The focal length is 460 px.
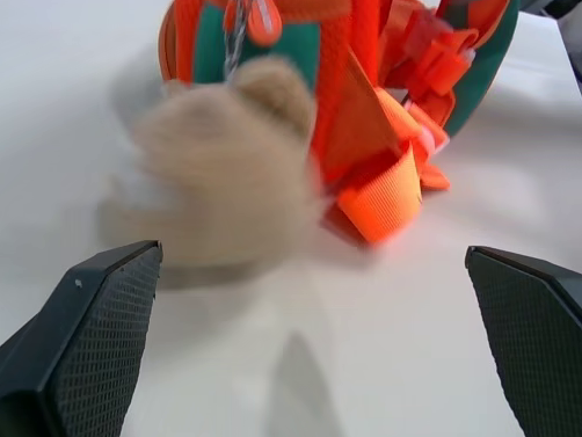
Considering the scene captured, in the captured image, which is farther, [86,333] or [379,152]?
[379,152]

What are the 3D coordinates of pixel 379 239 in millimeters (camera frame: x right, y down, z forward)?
(43, 10, 225)

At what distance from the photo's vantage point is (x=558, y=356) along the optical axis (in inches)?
2.83

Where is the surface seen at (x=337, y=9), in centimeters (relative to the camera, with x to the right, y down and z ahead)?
(1.8, -8.1, 17.8)

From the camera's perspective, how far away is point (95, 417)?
0.223 ft

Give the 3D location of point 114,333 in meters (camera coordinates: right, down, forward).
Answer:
(-0.030, 0.019, 0.075)

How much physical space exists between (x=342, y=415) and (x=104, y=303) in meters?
0.13

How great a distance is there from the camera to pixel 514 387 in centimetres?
8.3

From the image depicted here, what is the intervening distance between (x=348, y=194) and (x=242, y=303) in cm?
7.1

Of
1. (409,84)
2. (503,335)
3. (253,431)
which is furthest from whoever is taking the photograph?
(409,84)

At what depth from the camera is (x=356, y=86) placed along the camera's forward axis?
0.20 meters

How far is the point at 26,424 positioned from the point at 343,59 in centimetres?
17.1

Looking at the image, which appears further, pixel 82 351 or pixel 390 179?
pixel 390 179

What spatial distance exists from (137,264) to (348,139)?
0.476 feet

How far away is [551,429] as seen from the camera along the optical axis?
7.2 centimetres

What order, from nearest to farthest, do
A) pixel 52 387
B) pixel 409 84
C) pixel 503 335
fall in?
pixel 52 387
pixel 503 335
pixel 409 84

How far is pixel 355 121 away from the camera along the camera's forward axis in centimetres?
20.9

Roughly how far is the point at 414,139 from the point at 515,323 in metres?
0.15

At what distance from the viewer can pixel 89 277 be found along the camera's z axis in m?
0.07

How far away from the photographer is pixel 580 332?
6.7 cm

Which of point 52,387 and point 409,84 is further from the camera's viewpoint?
point 409,84

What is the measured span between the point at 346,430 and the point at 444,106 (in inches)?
6.95

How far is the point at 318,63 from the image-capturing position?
188mm
